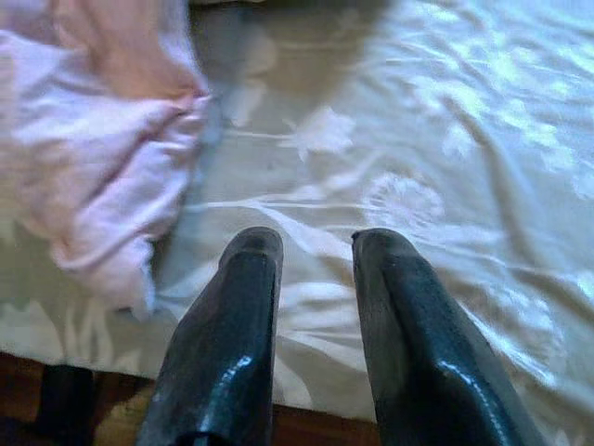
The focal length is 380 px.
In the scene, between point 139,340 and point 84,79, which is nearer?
point 84,79

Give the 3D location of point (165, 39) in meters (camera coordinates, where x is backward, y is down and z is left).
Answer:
(-0.212, -0.104, 0.075)

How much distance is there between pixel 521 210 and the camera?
0.275 meters

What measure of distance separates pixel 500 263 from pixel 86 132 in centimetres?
28.0

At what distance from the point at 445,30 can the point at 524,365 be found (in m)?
0.267

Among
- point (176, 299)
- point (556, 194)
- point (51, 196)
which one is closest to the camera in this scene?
point (51, 196)

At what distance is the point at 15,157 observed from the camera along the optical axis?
19.0 cm

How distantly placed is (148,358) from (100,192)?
0.425 ft

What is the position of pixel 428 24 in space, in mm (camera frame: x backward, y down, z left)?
(-304, -162, -111)

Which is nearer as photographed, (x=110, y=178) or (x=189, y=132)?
(x=110, y=178)

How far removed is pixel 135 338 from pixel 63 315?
0.166ft

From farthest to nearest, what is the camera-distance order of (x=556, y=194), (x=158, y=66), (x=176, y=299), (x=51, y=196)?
(x=556, y=194) → (x=176, y=299) → (x=158, y=66) → (x=51, y=196)

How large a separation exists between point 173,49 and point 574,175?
12.07 inches

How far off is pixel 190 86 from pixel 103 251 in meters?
0.111

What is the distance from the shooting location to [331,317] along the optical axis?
0.251 metres

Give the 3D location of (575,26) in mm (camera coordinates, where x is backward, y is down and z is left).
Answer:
(-319, -168, -246)

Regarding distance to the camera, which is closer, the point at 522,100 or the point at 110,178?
the point at 110,178

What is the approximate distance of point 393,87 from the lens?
0.949 feet

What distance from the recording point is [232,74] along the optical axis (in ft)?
0.909

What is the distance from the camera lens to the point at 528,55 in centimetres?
30.9

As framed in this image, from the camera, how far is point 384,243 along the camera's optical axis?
0.273 feet

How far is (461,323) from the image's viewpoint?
0.200 ft

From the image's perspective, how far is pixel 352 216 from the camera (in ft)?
0.867
